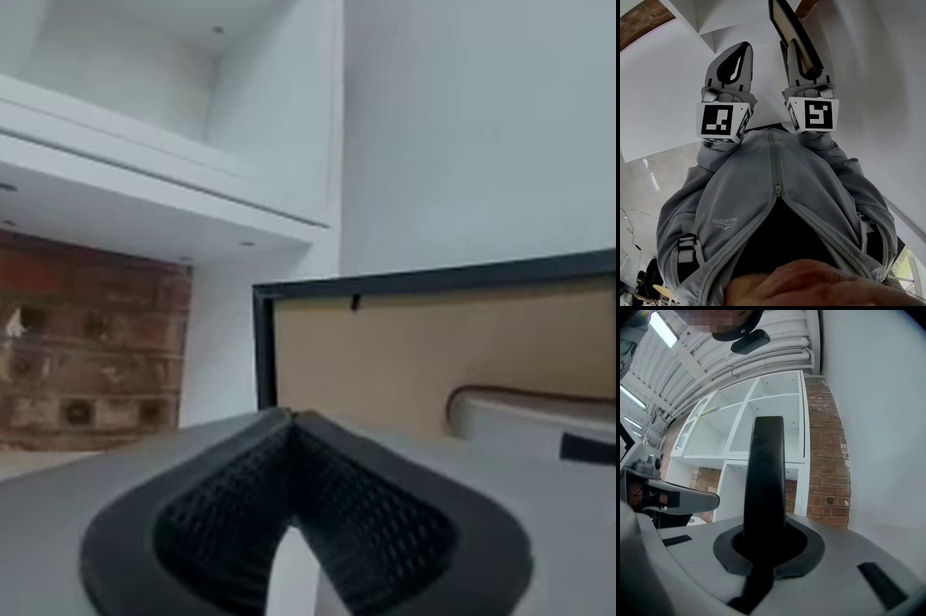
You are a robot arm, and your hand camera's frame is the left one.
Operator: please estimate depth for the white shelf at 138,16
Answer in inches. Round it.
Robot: Roughly 15 in from the viewpoint.
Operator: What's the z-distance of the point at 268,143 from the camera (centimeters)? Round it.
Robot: About 36 cm from the camera.
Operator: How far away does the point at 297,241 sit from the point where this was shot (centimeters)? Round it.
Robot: I'd estimate 29 cm.
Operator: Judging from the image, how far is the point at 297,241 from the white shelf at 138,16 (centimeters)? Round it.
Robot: approx 42 cm
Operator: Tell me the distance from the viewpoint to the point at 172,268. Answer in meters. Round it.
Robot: Roughly 0.52 m from the viewpoint.
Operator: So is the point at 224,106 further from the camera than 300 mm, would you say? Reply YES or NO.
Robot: YES
